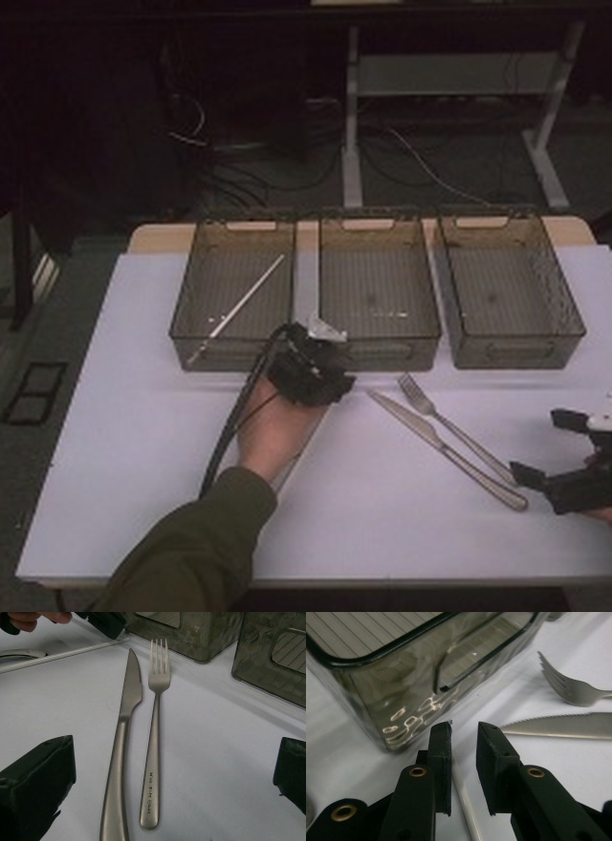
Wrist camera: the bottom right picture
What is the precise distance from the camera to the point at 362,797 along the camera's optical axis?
0.362 feet

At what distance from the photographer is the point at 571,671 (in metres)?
0.170

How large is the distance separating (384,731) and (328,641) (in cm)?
10.5

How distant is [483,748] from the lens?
0.091m

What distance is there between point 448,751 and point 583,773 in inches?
4.06

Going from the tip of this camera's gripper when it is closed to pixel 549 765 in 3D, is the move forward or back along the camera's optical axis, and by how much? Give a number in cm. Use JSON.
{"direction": "forward", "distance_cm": 2.1}

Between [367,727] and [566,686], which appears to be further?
[566,686]

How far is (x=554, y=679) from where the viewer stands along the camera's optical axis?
15.7 centimetres

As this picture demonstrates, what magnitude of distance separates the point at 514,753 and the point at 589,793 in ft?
0.283

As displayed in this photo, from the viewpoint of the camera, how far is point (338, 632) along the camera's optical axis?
15.3cm

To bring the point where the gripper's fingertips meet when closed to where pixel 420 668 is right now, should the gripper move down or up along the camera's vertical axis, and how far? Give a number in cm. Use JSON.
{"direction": "up", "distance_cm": 2.8}

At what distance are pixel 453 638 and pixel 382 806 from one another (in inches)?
2.46

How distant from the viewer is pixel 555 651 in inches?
6.96

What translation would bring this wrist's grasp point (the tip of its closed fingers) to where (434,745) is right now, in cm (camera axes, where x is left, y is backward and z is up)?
(1.2, 3.2, 0.0)

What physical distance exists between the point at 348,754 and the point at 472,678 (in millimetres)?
87

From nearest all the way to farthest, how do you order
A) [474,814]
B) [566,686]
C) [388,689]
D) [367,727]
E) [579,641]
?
[388,689] < [367,727] < [474,814] < [566,686] < [579,641]

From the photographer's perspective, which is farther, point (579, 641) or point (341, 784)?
point (579, 641)

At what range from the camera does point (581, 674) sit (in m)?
0.171

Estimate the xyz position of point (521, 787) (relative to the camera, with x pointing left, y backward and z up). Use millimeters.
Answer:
(-20, -69, -20)

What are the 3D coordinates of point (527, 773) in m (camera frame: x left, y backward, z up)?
(-0.023, -0.071, -0.016)

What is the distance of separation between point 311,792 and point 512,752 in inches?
4.23

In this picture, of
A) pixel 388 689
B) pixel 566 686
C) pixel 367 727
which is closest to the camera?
pixel 388 689

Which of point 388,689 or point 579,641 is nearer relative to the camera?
point 388,689

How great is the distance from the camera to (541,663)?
0.160 m

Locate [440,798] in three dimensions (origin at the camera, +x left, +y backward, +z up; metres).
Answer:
(0.007, -0.077, -0.027)

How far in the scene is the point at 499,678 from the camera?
15.6cm

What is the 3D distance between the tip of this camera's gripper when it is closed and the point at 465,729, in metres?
0.023
